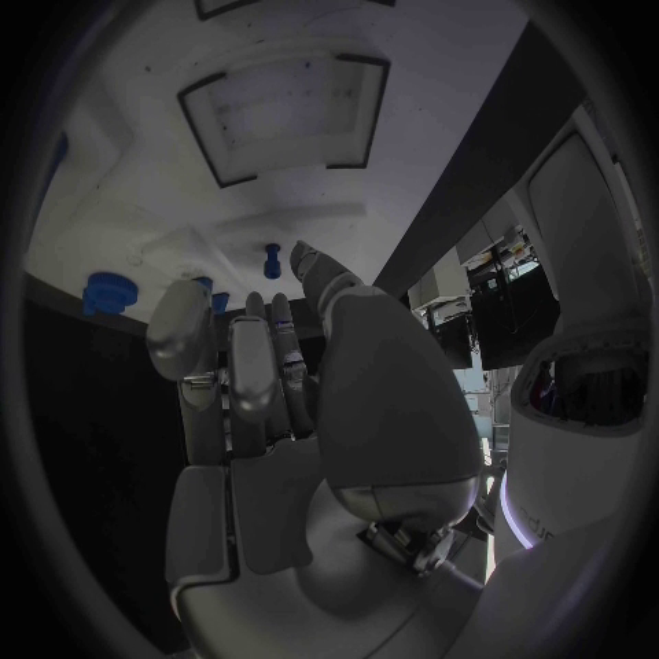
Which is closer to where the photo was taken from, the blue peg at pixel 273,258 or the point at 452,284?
the blue peg at pixel 273,258

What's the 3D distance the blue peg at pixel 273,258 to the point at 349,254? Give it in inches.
2.9 inches

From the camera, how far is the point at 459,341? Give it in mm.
1255 millimetres

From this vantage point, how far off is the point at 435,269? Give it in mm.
1216 millimetres

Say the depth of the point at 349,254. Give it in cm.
17.1 centimetres

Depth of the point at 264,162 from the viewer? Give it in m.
0.063 metres

